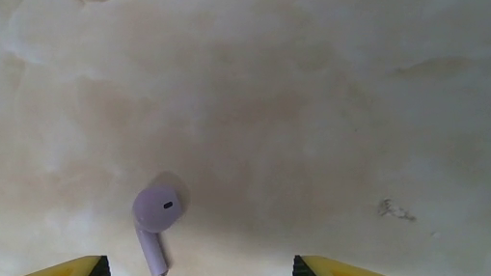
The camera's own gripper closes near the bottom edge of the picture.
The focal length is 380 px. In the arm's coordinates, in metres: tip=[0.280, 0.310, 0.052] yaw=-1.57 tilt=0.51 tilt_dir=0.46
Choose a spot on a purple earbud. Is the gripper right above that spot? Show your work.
Purple earbud: pixel (153, 222)
Where the gripper would land: (229, 232)
Offset right in the picture ≈ -0.027 m
Offset up in the picture ≈ 0.002 m
Picture right, in the arm's axes = (cos(yaw), sin(yaw)) = (cos(-1.57), sin(-1.57)) = (0.001, -1.000)
Picture up, in the arm's axes = (-sin(yaw), cos(yaw)) = (1.000, 0.001)
Move = offset right × picture right + offset up × picture up = -0.027 × (0.001, -1.000) + 0.002 × (1.000, 0.001) = (0.002, 0.027) m
Target = tip + move = (0.280, 0.310) + (0.002, 0.027) = (0.282, 0.337) m
Distance to move = √(0.002² + 0.027²) = 0.027 m
Lined up (within 0.02 m)? 0.027 ≥ 0.02, so no
